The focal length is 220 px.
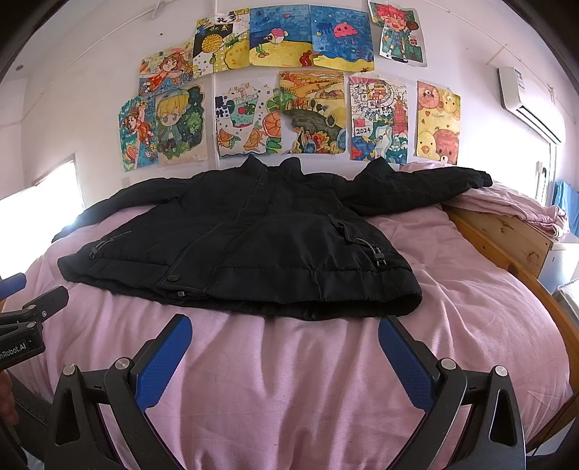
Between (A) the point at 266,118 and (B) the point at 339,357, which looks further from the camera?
(A) the point at 266,118

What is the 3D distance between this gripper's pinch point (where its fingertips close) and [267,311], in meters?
0.09

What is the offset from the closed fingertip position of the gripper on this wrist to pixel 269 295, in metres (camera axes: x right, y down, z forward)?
(-0.016, 0.005, 0.076)

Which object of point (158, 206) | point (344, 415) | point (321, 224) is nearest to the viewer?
point (344, 415)

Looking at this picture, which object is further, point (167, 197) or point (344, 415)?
point (167, 197)

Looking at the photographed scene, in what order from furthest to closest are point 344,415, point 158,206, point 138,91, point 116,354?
point 138,91 → point 158,206 → point 116,354 → point 344,415

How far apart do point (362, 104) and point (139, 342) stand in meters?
0.98

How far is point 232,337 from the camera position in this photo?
0.19 meters

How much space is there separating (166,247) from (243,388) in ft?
0.67

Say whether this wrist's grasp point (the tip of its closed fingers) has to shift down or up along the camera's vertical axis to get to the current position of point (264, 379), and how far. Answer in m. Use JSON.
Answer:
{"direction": "down", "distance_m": 0.066}

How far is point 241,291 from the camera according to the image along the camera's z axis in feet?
0.69

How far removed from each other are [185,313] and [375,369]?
0.19m

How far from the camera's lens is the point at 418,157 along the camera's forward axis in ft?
2.61

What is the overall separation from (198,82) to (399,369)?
105.7 cm

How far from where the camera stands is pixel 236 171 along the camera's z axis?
62.3 centimetres

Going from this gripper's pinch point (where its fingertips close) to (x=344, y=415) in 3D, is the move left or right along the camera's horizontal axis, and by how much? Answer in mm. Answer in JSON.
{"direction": "right", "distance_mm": 42}

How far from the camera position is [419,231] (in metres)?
0.40

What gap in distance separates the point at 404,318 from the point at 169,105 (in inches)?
42.96

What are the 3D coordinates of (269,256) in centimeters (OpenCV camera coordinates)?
(-1.8, 0.5, 24.6)

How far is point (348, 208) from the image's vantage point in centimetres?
50.6

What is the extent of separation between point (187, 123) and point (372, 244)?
918 millimetres

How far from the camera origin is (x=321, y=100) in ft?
2.37

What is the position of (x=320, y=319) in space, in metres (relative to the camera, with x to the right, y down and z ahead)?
(0.034, 0.067, 0.208)

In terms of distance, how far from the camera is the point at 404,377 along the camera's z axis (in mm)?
75

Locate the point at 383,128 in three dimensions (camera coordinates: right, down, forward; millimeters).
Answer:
(402, -510, 756)

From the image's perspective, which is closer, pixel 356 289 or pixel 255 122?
pixel 356 289

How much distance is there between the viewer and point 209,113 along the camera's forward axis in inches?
29.70
